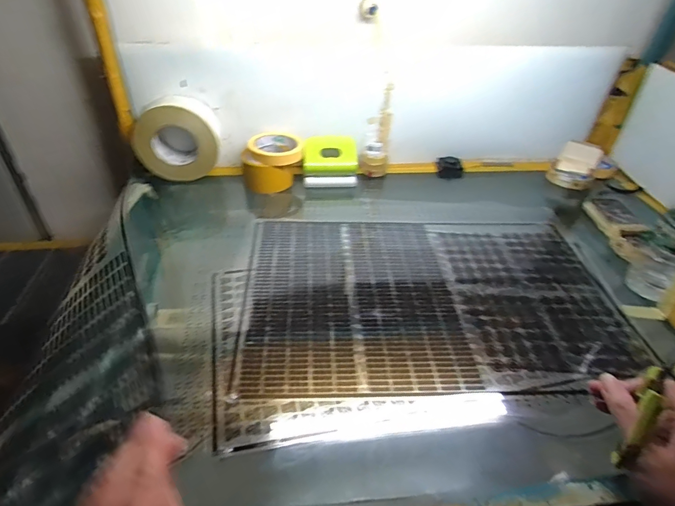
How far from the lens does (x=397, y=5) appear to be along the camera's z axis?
1.251 meters

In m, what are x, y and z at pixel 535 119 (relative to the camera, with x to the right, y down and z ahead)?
(0.487, -0.331, 1.012)

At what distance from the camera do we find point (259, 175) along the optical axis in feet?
2.445

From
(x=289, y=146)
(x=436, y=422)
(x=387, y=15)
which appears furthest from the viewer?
(x=387, y=15)

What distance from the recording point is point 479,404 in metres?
0.455

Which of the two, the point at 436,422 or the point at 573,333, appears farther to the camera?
the point at 573,333

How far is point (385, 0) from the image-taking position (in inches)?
49.55

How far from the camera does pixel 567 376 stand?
480mm

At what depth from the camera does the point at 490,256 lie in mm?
653

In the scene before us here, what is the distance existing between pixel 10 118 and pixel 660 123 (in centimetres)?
131.2

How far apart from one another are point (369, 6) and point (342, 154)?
311mm

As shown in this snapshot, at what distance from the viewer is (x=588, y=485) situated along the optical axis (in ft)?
1.275

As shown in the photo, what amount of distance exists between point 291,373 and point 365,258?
0.228m

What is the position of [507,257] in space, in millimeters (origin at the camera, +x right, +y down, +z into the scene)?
(269, 6, 654)

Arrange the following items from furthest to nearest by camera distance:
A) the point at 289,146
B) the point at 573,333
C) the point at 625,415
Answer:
the point at 289,146 → the point at 573,333 → the point at 625,415

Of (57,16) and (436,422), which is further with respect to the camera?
(57,16)

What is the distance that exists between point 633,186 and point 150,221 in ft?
3.330

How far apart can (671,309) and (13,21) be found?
113.9 centimetres

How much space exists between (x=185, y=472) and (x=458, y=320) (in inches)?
14.25

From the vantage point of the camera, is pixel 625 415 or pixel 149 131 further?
pixel 149 131

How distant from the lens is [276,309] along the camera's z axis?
532 mm

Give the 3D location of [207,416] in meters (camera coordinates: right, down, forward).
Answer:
(-0.131, 0.165, 0.413)

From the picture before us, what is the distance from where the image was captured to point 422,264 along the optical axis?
626 mm
